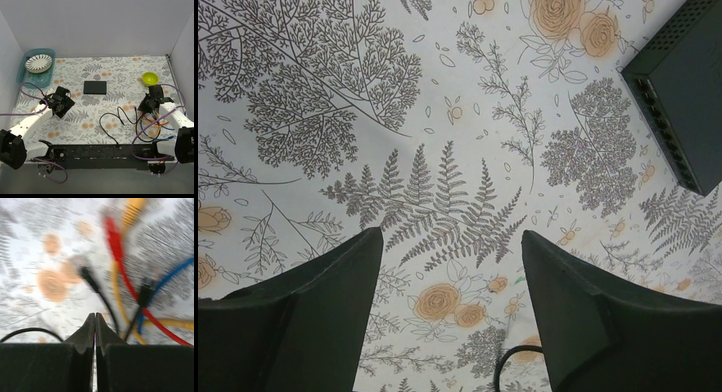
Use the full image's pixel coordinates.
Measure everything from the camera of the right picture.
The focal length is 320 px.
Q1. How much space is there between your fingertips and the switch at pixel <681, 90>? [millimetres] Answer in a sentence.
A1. The switch at pixel <681, 90> lies roughly 213 mm from the fingertips.

